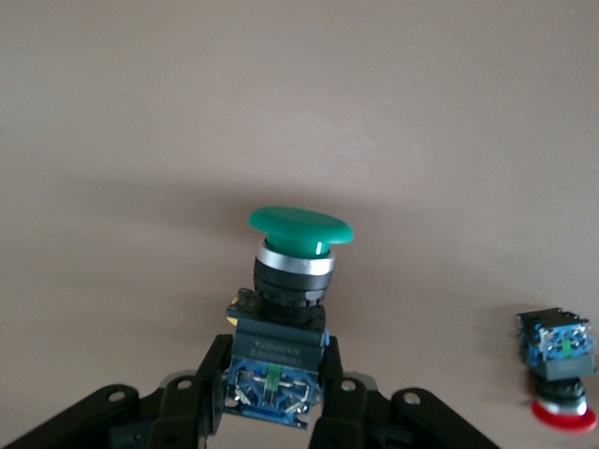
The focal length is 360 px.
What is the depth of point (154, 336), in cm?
27.0
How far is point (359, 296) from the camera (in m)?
0.27
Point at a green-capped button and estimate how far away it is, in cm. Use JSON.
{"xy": [298, 233], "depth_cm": 13.2}
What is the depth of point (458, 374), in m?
0.28
